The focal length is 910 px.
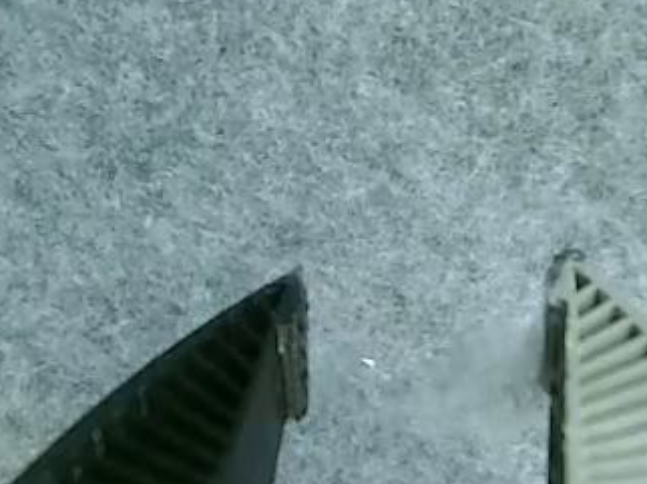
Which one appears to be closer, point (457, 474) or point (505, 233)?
point (505, 233)

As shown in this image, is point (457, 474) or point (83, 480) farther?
point (457, 474)

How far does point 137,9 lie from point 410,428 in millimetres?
105

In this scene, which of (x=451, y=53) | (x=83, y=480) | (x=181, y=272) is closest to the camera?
(x=83, y=480)

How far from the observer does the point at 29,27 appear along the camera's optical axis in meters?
0.17

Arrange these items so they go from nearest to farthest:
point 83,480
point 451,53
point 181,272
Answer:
point 83,480 < point 451,53 < point 181,272

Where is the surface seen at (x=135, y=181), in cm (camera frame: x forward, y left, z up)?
(18.4, 3.8, 1.2)

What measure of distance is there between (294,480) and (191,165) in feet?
0.25

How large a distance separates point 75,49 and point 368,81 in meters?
0.06

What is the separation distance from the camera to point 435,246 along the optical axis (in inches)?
7.25

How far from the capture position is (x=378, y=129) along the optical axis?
0.577ft

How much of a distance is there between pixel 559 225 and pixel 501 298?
0.76 inches

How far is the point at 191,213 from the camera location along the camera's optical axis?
186 millimetres

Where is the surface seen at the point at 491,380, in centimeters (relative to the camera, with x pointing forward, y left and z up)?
(19.4, -3.6, -2.9)

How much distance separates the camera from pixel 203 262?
0.19 m

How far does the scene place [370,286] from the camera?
18.9 cm

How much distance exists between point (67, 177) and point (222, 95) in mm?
36

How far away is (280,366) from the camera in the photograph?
0.13 meters

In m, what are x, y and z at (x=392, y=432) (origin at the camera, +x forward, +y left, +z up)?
(0.201, -0.015, -0.041)

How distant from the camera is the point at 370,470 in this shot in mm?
205

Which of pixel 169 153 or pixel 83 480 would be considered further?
pixel 169 153

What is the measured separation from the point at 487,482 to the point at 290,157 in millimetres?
85

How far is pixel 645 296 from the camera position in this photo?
185 millimetres
